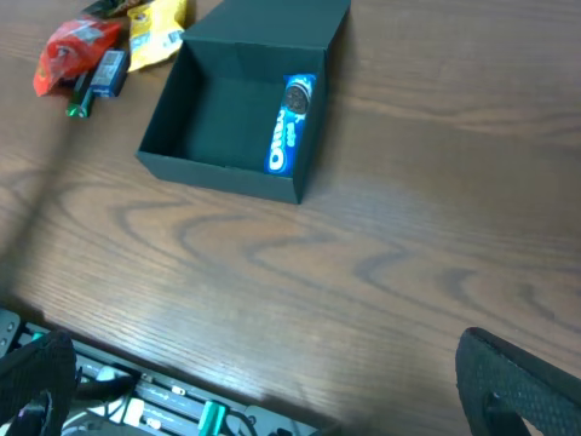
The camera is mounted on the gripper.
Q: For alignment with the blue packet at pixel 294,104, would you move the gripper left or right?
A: right
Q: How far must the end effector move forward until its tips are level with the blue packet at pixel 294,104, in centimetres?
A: 44.1 cm
